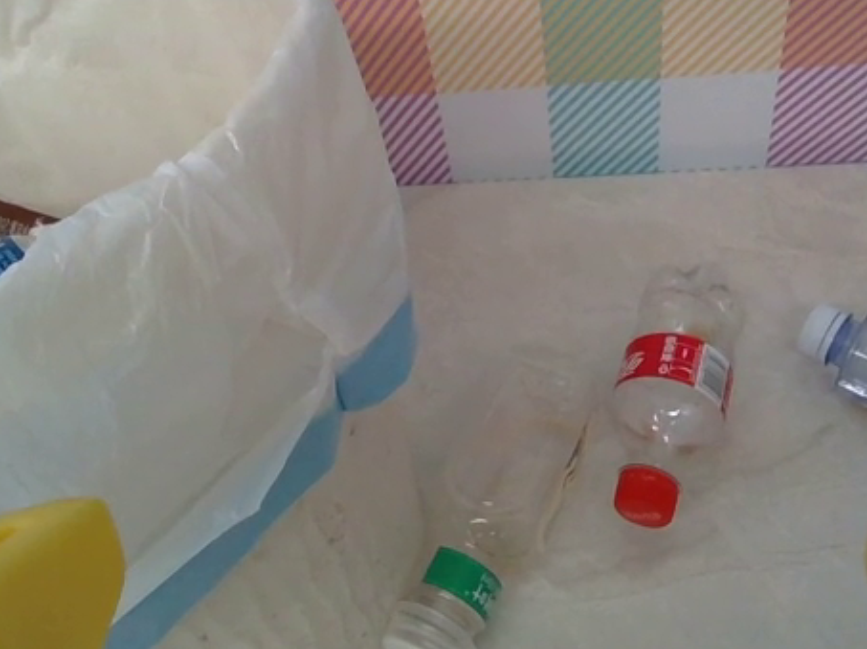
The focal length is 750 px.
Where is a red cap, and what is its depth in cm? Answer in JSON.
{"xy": [647, 491], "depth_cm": 37.1}
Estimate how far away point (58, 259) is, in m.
0.139
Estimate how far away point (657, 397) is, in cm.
39.7
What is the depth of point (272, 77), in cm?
18.5
